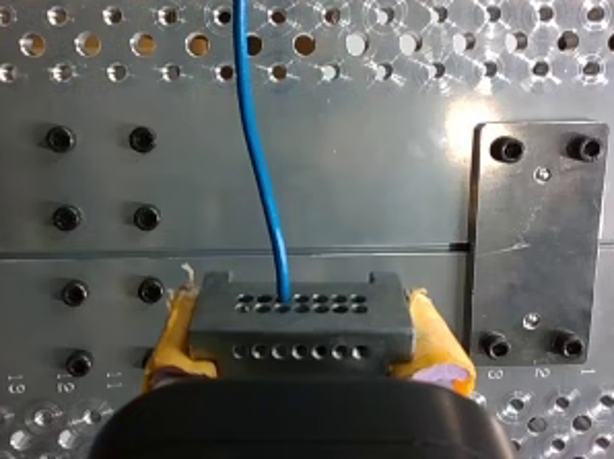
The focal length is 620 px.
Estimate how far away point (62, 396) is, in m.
0.26
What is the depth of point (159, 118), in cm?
23.6
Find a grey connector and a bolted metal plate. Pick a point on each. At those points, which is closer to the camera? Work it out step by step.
Grey connector: at (336, 315), depth ≈ 11.5 cm
Bolted metal plate: at (536, 241), depth ≈ 24.9 cm
Compare the depths: 11.5 < 24.9
Closer: grey connector
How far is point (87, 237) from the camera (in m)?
0.24
